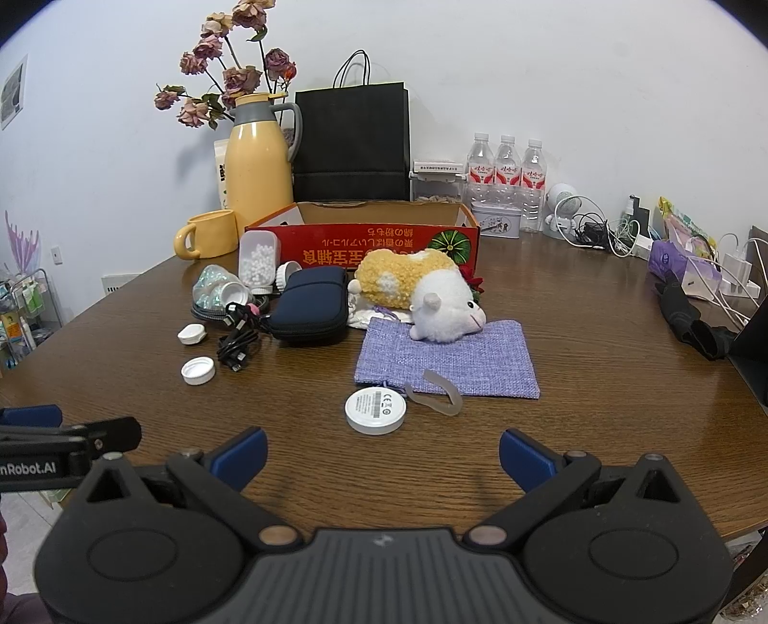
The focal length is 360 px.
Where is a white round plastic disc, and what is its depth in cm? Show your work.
Location: (374, 410)
Endpoints: (345, 411), (405, 411)
Apparent size = 405 - 345 = 60 px
Real size ≈ 4.0 cm
Depth = focal length × real size / apparent size = 360 × 4.0 / 60 = 24.0 cm
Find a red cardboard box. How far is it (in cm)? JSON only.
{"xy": [316, 234], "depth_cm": 46.3}
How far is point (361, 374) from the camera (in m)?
0.269
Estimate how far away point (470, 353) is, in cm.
29.1
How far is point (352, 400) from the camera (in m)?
0.244
